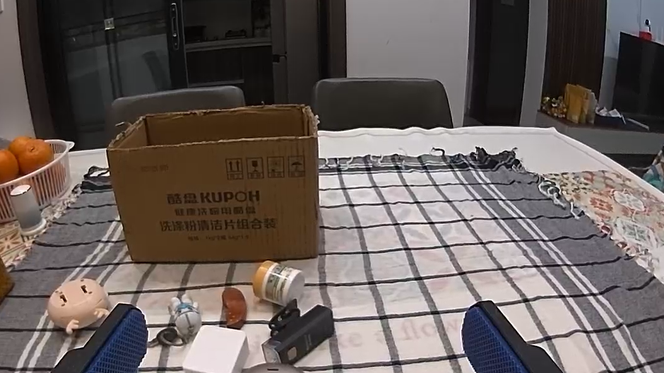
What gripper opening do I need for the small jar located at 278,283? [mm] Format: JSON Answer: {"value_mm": 48}
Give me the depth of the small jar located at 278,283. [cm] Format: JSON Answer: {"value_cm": 36.7}
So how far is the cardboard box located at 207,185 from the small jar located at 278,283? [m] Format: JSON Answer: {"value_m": 0.126}
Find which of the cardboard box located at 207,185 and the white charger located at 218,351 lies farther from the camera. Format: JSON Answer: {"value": "cardboard box"}
